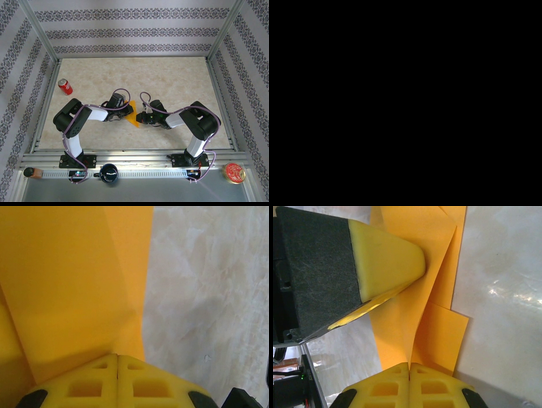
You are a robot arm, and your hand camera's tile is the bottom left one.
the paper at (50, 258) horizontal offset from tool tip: 19mm left
